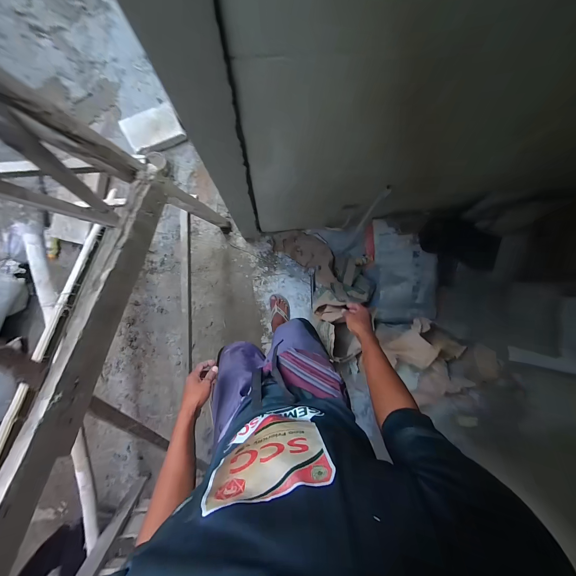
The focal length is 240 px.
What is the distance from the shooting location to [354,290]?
4.327ft

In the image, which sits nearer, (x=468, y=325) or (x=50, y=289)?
(x=50, y=289)

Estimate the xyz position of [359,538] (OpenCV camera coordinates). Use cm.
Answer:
(5.3, 18.7, 18.2)

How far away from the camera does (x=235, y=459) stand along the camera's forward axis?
0.970 feet

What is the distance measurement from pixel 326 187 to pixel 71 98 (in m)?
1.533

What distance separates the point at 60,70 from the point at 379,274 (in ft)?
7.039

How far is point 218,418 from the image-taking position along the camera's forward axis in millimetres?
640

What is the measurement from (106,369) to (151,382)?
0.266 m

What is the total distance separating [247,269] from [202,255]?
0.298 m

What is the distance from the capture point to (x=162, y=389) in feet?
4.858

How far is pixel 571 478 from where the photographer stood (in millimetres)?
748

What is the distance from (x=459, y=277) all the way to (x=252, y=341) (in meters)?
1.257

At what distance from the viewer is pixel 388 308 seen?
1401 millimetres

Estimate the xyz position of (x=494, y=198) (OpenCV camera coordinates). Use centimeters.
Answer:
(103.4, -44.5, 122.2)

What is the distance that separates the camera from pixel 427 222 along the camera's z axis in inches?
51.72

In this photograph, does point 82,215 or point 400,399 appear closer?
point 400,399

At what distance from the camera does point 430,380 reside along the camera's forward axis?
1117 millimetres

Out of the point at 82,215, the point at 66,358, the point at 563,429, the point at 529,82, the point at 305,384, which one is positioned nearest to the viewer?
the point at 66,358

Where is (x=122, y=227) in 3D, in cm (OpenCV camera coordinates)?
(-37.4, -13.6, 55.1)

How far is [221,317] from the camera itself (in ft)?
4.924

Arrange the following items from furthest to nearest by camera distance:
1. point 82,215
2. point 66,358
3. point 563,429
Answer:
point 82,215
point 563,429
point 66,358

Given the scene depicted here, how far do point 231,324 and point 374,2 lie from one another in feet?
4.998

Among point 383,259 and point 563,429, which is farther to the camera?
point 383,259
